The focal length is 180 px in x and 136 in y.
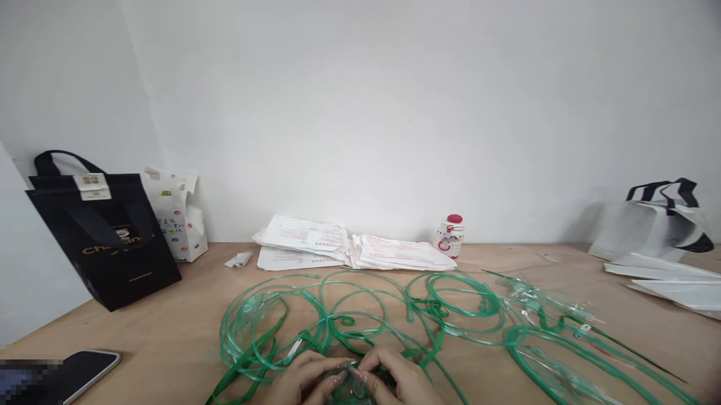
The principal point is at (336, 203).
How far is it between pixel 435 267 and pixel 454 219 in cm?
19.8

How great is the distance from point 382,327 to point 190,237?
1.757 feet

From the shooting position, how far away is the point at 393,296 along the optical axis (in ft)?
1.271

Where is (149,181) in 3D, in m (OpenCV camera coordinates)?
(-0.469, -0.072, 0.444)

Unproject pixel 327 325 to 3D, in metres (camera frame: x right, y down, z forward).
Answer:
(-0.017, 0.286, 0.314)

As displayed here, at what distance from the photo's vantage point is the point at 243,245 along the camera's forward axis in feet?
2.018

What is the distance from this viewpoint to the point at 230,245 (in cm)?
61.9

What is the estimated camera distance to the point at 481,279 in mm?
473

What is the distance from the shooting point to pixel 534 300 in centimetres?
38.7

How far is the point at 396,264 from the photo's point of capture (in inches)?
17.86

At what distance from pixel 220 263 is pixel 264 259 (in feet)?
0.444

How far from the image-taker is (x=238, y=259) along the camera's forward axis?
508mm

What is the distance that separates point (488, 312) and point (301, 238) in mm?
459

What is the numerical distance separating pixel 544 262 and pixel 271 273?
823 millimetres

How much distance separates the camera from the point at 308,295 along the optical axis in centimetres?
38.5

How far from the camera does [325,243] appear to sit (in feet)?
1.634

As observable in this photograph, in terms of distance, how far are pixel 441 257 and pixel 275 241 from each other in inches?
18.28

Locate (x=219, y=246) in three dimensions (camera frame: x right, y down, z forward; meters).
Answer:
(-0.403, 0.195, 0.605)
